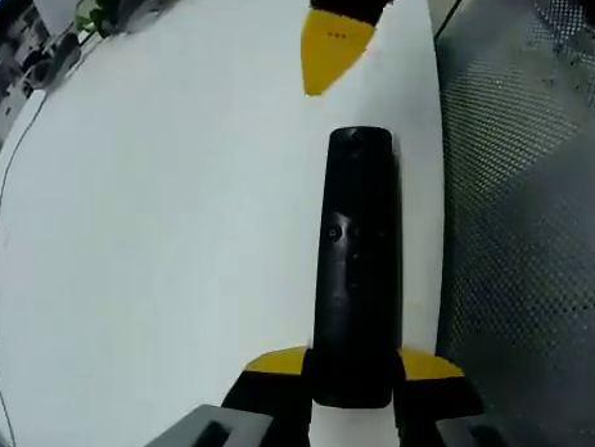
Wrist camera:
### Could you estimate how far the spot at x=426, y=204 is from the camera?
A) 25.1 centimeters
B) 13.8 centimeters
B) 13.8 centimeters

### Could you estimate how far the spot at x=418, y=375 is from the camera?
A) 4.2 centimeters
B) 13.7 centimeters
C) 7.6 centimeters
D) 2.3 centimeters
C) 7.6 centimeters

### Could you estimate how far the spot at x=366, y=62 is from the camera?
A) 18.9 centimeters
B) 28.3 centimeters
A) 18.9 centimeters

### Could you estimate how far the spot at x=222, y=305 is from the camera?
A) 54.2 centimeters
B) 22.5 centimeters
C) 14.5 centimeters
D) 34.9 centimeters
C) 14.5 centimeters

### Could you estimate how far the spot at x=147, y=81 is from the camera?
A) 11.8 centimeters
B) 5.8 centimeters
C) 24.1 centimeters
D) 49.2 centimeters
C) 24.1 centimeters

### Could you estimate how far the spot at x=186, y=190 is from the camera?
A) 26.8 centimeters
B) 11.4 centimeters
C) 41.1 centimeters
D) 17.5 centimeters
D) 17.5 centimeters

